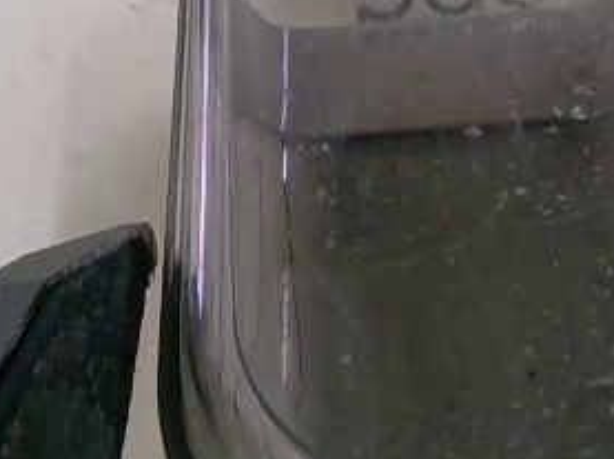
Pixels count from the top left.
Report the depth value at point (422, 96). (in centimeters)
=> 9
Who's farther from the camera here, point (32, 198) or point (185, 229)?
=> point (32, 198)
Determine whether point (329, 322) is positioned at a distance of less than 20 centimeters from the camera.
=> yes
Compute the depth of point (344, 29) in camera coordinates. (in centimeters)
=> 10
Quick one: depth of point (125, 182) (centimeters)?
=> 14
